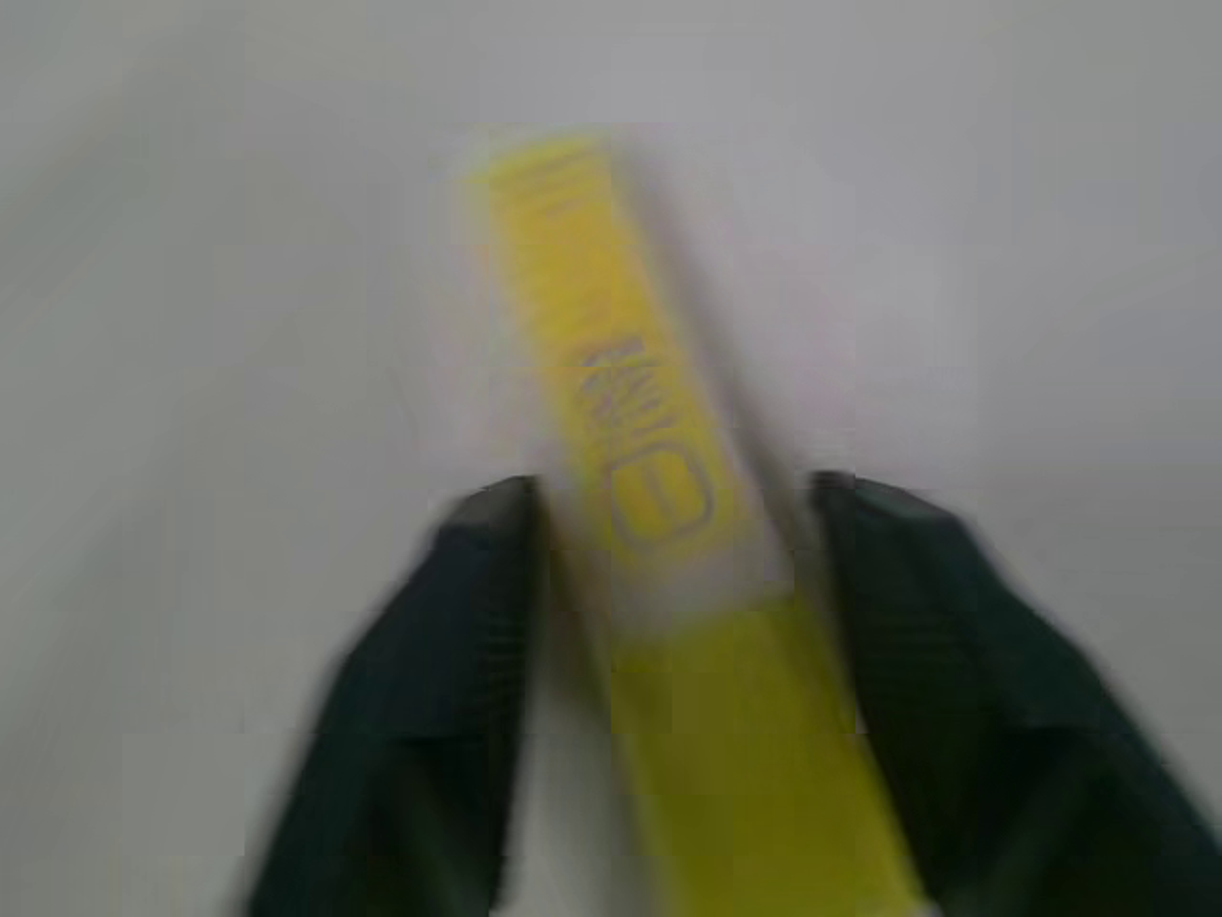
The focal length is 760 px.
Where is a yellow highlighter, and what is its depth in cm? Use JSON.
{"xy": [760, 801], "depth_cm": 7.9}
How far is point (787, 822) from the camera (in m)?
0.078
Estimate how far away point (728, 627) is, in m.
0.087
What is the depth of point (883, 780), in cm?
7.5
